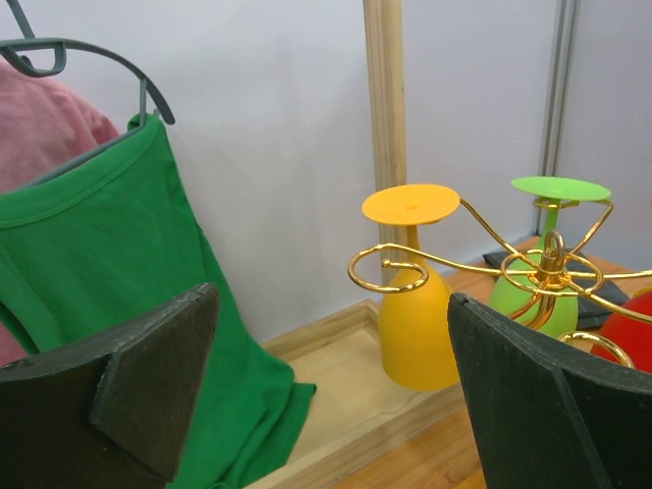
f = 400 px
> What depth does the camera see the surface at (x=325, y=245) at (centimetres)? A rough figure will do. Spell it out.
Seventy-two centimetres.
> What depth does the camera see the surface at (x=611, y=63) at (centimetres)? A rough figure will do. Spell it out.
Seventy-six centimetres.
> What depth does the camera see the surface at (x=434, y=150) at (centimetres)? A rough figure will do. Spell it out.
Seventy-six centimetres.
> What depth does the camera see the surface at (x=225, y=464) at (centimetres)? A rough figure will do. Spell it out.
Forty-six centimetres.
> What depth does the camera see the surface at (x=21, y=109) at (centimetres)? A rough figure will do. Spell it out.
Thirty-six centimetres.
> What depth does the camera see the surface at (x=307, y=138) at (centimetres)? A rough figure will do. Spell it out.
Sixty-three centimetres.
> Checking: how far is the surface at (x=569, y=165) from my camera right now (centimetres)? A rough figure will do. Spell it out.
Eighty-nine centimetres.
